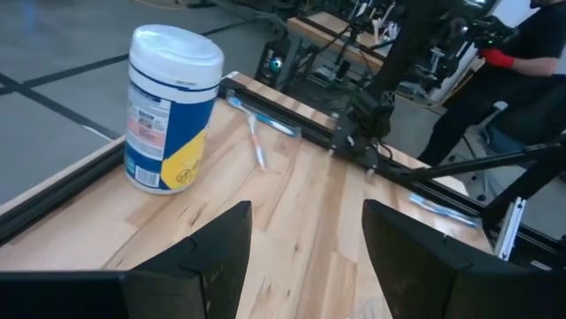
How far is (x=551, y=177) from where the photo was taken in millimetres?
594

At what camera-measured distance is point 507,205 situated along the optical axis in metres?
0.658

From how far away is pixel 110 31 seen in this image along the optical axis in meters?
2.695

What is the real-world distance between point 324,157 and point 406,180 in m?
0.209

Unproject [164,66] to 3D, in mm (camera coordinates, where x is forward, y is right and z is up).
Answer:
(308, -130, 104)

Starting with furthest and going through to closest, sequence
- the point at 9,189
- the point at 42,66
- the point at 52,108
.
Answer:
1. the point at 42,66
2. the point at 52,108
3. the point at 9,189

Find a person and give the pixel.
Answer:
(522, 53)

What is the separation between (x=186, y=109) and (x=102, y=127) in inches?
67.35

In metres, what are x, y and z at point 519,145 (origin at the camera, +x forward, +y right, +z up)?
(2.567, 2.129, 0.149)

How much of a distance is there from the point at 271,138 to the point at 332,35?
1443mm

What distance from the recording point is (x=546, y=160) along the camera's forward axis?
58.0 centimetres

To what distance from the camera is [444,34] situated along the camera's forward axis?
21.15 inches

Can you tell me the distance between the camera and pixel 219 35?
3.641 m

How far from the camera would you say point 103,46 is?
2437mm

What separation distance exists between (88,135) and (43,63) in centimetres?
85.4

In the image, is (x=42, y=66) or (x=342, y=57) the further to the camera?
(x=42, y=66)

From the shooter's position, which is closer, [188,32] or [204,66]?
[204,66]

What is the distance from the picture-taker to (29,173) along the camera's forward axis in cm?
133.2
